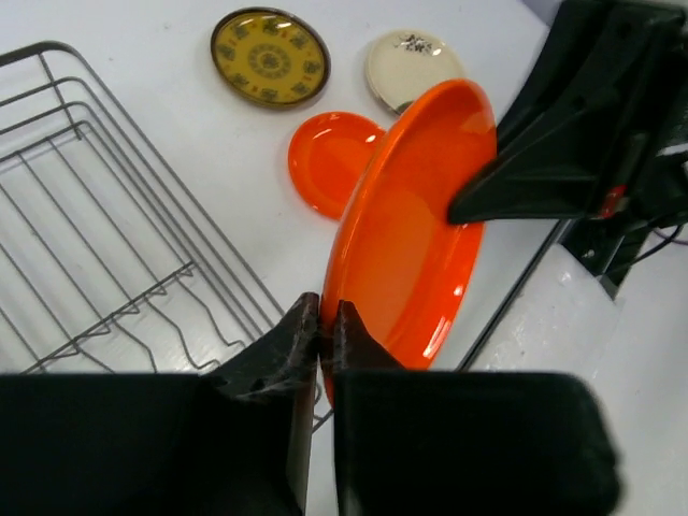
> How far does the camera sit from pixel (424,47)?
A. 2168 mm B. 1172 mm C. 634 mm D. 4009 mm
C. 634 mm
> Camera distance of the rack seen at (98,238)?
A. 673 mm B. 433 mm
B. 433 mm
> Which of these is closer to the viewer: pixel (251,133) or pixel (369,243)?
A. pixel (369,243) B. pixel (251,133)
A. pixel (369,243)
> depth of pixel (16,325)
A. 193 mm B. 391 mm C. 1606 mm D. 793 mm
B. 391 mm
> What depth does the camera see pixel (682,298) at?
A. 653 mm B. 1286 mm C. 917 mm
A. 653 mm
> what is distance of pixel (81,118) to the camera
A. 664 mm B. 461 mm
B. 461 mm
